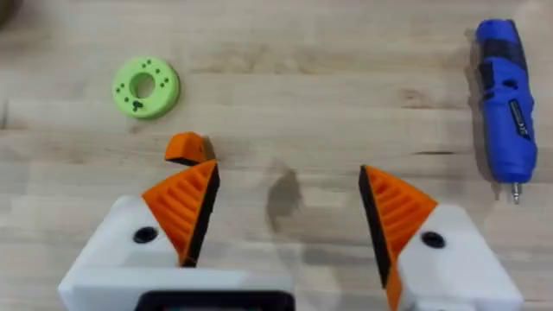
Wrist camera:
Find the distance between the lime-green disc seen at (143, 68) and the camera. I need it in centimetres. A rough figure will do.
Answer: 43
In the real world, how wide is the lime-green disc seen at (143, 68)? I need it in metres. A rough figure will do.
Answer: 0.09
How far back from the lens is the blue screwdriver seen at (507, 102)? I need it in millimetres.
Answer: 366
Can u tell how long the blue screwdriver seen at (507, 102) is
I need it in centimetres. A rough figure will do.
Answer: 22
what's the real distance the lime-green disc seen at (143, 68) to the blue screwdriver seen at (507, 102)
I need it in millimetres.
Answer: 459
